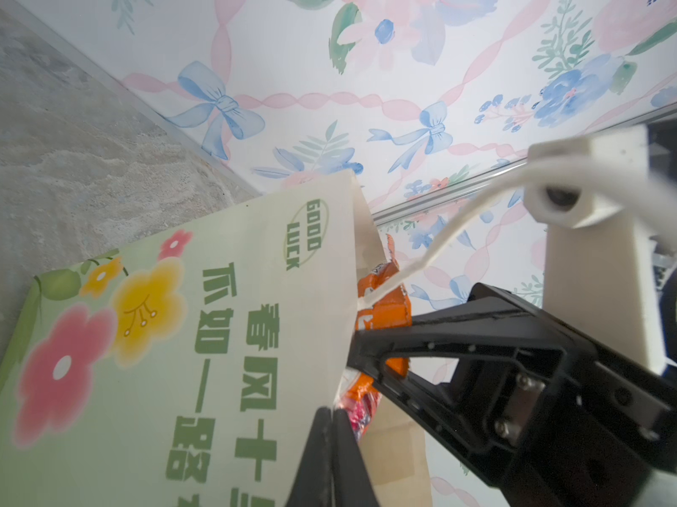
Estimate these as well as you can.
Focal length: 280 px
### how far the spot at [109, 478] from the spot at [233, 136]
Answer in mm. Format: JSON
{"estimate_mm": 487}

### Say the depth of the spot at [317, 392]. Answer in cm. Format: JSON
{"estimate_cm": 9.7}

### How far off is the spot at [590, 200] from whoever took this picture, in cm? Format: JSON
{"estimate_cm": 10.7}

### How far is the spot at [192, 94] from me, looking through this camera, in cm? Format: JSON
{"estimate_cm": 42.1}

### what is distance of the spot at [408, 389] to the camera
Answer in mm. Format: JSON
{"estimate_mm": 123}

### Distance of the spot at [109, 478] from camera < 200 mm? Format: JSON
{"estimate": true}

